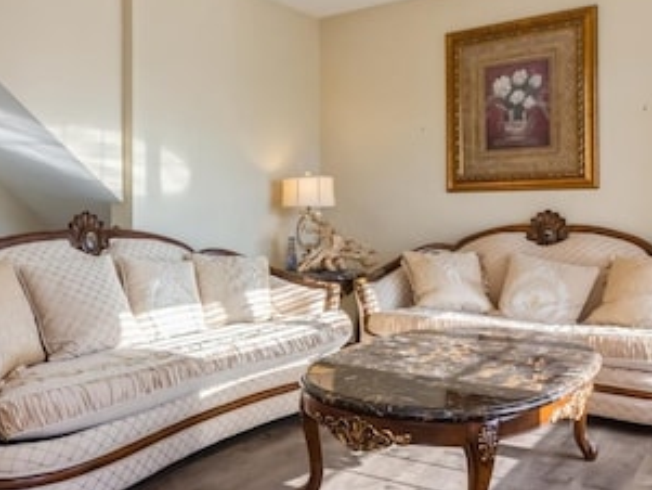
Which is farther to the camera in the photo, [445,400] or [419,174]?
[419,174]

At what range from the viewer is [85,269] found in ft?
9.82

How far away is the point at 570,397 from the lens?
2321 mm

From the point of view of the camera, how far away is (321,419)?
2206 millimetres

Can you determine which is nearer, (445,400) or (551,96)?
(445,400)

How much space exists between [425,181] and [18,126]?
8.96 feet

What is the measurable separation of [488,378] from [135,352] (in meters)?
1.41

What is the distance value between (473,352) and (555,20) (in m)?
2.56

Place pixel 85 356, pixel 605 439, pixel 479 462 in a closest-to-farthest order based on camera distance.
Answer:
1. pixel 479 462
2. pixel 85 356
3. pixel 605 439

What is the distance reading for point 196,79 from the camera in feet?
13.5

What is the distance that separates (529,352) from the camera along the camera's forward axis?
2716 mm

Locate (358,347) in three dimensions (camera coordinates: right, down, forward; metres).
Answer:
(0.12, 0.41, 2.74)

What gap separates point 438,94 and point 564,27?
90cm

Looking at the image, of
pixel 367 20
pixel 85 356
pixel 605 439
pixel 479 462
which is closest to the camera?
pixel 479 462

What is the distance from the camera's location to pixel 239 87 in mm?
4496

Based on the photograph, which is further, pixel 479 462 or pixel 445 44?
pixel 445 44

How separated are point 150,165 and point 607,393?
267 centimetres

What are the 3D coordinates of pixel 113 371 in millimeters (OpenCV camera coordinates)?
(-793, 470, 2456)

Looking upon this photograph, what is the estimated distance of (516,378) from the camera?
7.61 ft

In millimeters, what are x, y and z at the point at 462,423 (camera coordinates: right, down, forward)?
(384, 509, 1979)

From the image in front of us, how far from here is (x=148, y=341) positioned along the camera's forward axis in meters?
3.07

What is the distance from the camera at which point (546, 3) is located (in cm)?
434

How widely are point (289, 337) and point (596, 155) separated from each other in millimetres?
2252
